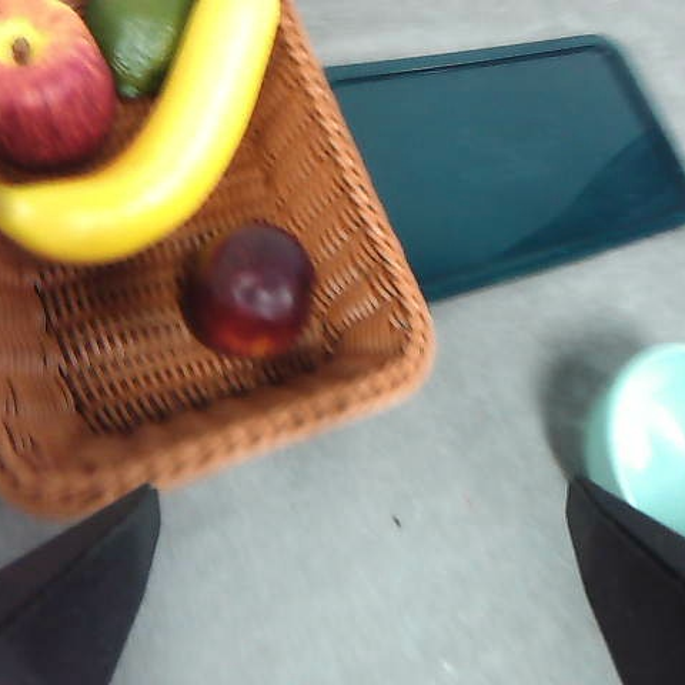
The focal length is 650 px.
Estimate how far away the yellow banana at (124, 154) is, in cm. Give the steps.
Actual size ~ 15.3 cm
Opposite edges: (4, 233), (267, 62)
Size in pixels = sqrt((267 - 4)**2 + (233 - 62)**2) = 314 px
Distance = focal length * actual size / size in pixels = 650 * 15.3 / 314 = 31.7 cm
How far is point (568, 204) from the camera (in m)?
0.436
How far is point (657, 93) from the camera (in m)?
0.499
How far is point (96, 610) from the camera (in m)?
0.099
